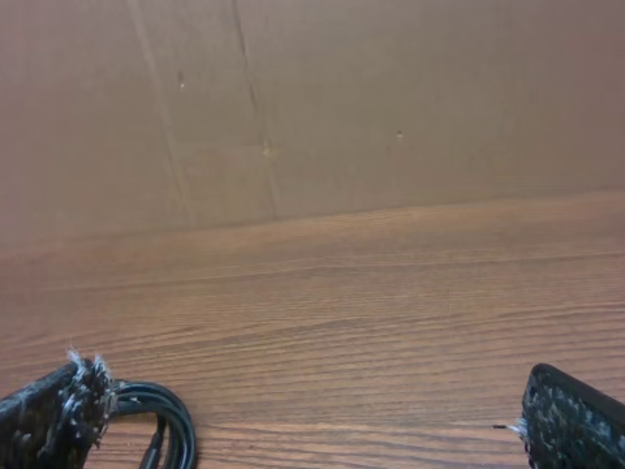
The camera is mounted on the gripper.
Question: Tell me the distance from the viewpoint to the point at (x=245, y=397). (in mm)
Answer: 344 millimetres

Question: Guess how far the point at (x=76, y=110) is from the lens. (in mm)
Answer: 633 millimetres

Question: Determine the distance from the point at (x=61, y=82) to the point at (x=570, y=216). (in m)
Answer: 0.723 metres

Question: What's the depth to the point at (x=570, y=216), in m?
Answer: 0.515 metres

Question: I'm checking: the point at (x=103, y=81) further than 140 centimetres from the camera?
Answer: No

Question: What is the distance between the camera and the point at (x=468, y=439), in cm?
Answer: 27.6 centimetres

